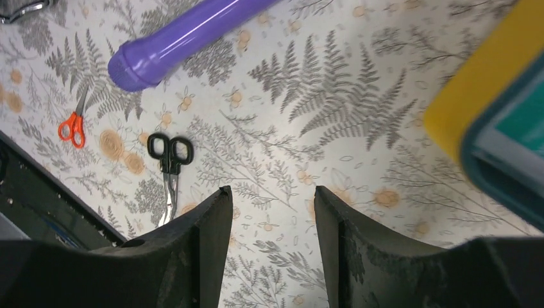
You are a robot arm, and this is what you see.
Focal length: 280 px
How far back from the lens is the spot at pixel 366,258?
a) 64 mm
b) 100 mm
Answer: a)
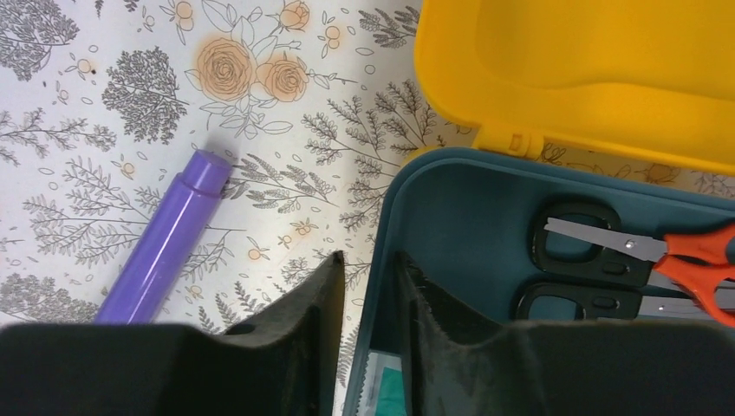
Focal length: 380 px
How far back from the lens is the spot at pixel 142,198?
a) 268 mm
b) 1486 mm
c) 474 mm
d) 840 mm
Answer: a)
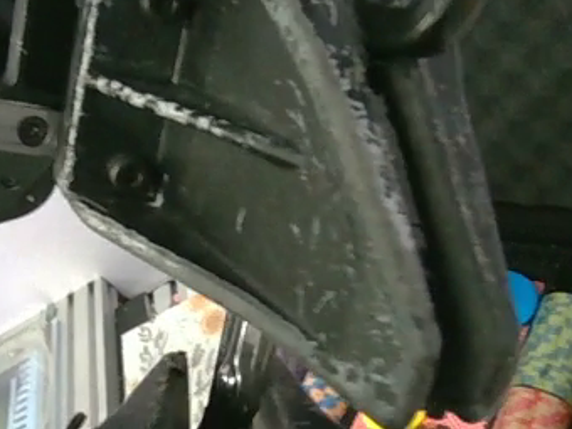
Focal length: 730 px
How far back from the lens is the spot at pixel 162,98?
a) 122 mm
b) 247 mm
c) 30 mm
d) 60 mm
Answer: a)
